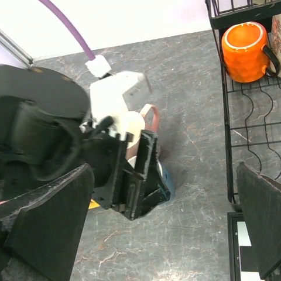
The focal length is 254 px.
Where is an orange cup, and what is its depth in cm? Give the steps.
Pixel: (244, 49)
Edges: (222, 54), (263, 51)
Span in pixels = √((263 - 222)² + (54 - 51)²) = 41 px
True span ≈ 7.4 cm
Depth = focal length · true span / span in pixels = 254 · 7.4 / 41 = 45.8 cm
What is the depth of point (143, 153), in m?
0.27
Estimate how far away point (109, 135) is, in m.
0.26
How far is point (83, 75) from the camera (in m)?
0.77
